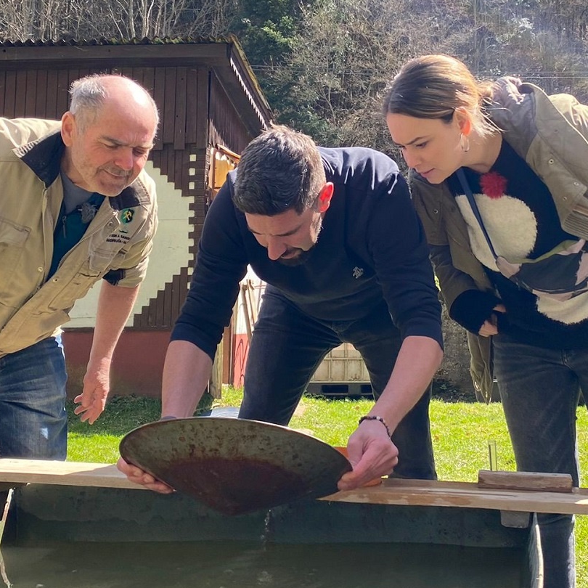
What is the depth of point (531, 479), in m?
2.049
